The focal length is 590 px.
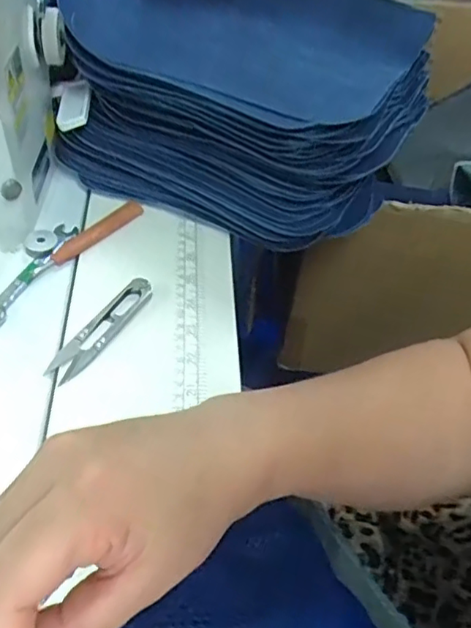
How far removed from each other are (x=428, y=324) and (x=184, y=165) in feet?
1.080

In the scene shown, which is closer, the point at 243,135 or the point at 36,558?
the point at 36,558

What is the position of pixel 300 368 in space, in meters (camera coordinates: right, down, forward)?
(0.080, 0.067, 0.734)

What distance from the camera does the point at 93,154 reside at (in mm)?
525

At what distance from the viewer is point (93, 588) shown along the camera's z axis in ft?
0.655

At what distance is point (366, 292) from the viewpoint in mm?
633

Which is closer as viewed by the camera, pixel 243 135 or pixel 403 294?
pixel 243 135

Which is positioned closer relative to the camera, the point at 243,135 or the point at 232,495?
the point at 232,495

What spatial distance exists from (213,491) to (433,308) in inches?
18.64

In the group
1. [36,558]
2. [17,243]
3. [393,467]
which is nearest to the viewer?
[36,558]

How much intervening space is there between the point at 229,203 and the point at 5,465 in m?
0.264

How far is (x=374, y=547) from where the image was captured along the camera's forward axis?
483mm

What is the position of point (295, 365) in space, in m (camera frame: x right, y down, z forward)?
(0.074, 0.063, 0.728)

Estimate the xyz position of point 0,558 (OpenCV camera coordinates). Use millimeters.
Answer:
(-70, 73, 174)

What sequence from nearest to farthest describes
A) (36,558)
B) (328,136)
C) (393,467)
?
(36,558), (393,467), (328,136)

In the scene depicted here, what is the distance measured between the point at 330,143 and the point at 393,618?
31.2 cm

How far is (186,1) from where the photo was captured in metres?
0.568

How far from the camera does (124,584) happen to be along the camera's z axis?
0.197 meters

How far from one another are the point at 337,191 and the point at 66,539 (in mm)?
360

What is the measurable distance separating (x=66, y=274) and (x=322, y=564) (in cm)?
27.7

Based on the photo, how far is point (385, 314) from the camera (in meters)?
0.652

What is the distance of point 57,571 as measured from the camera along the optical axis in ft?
0.577

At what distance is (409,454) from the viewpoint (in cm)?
31.0
